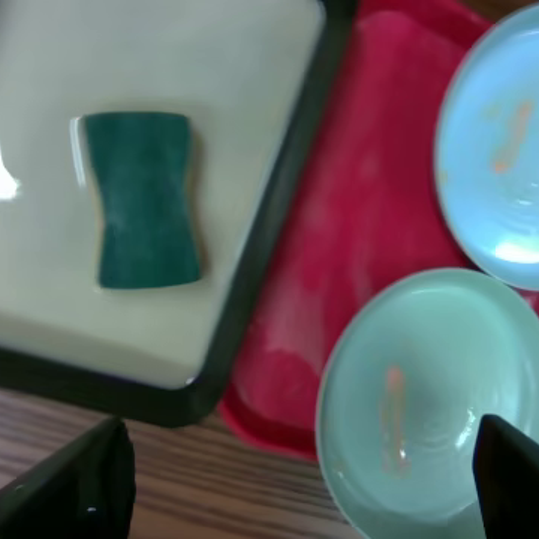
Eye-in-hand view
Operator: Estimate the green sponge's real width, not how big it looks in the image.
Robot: 4.1 centimetres
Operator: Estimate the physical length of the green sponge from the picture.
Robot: 8.8 centimetres
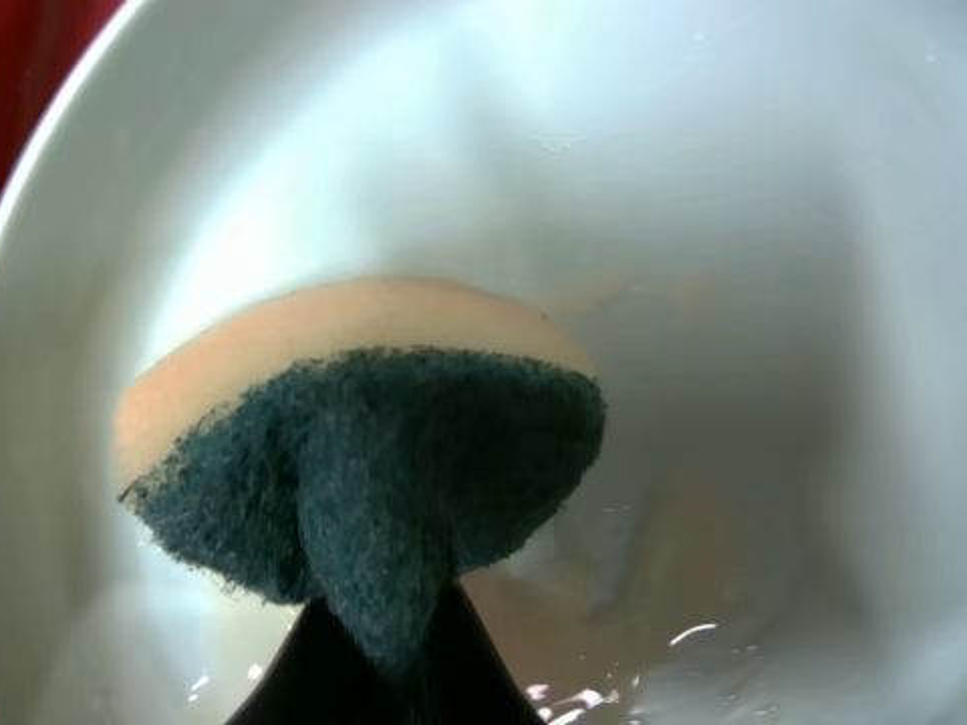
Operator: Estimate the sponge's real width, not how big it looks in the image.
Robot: 5.0 centimetres
